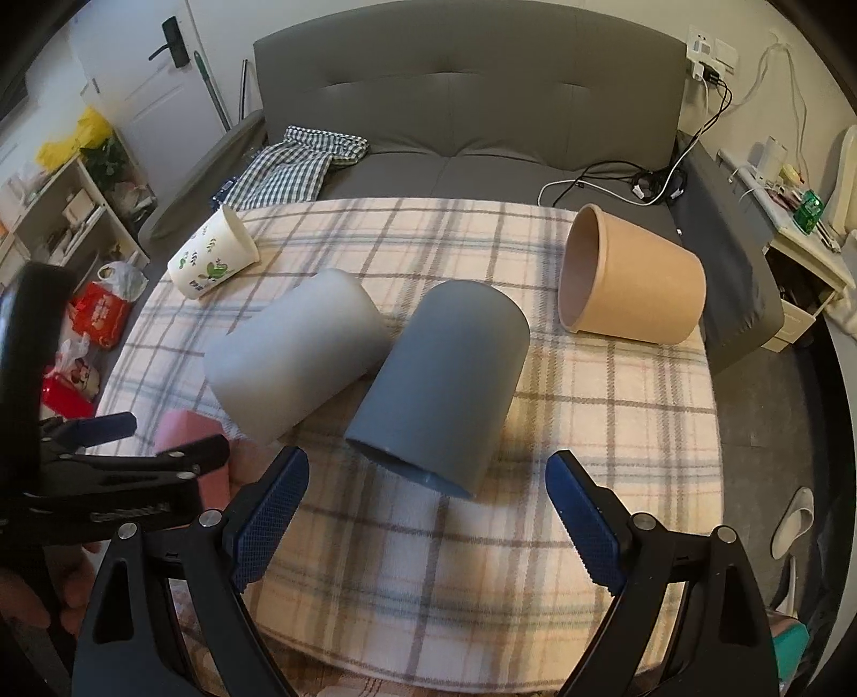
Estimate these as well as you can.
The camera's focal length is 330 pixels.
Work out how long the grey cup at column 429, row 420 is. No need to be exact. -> 0.12 meters.
